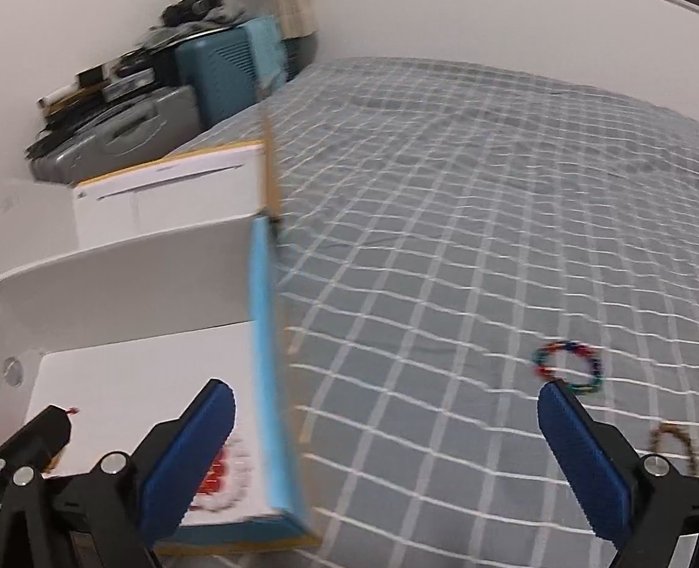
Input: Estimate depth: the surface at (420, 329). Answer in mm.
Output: Maybe 349 mm.
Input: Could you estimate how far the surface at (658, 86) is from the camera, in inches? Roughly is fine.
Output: Close to 28 in.
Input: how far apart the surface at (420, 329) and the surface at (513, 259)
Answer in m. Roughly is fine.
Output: About 0.16 m.
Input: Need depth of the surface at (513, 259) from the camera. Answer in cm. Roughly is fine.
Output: The surface at (513, 259) sits about 42 cm away.
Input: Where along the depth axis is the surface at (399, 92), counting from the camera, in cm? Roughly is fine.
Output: Roughly 89 cm.
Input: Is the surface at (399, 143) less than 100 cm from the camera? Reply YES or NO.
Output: YES
